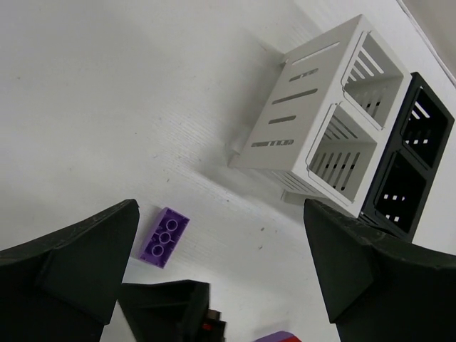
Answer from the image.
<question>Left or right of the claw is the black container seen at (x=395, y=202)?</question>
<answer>right</answer>
